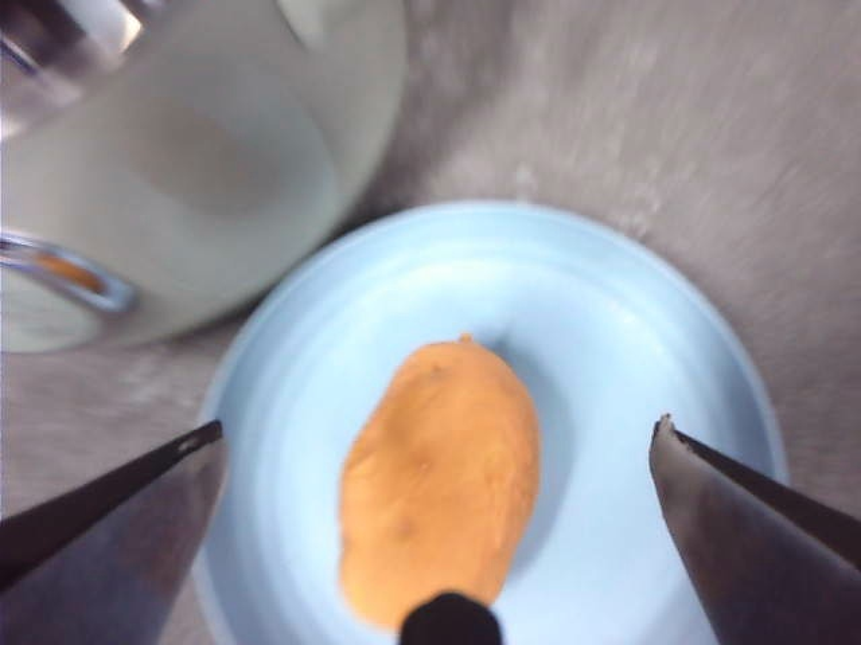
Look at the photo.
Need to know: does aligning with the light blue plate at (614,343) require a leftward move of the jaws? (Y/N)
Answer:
N
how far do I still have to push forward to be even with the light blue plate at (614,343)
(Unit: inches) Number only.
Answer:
3.9
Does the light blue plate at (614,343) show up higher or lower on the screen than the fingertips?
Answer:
higher
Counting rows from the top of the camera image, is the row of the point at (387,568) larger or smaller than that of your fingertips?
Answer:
larger
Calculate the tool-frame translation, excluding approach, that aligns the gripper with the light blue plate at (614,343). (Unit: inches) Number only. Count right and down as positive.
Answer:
(2.6, 0.8)
